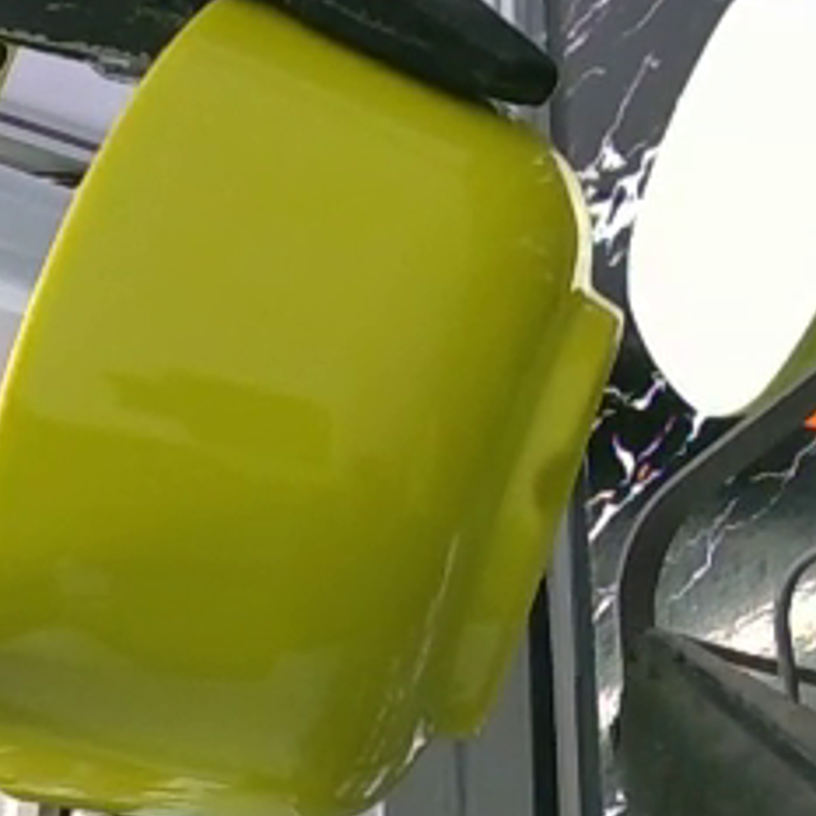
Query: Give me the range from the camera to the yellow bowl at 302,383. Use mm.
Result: 136 mm from the camera.
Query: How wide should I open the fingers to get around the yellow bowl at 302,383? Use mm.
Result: About 62 mm across.
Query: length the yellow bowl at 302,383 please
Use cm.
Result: close to 8.7 cm
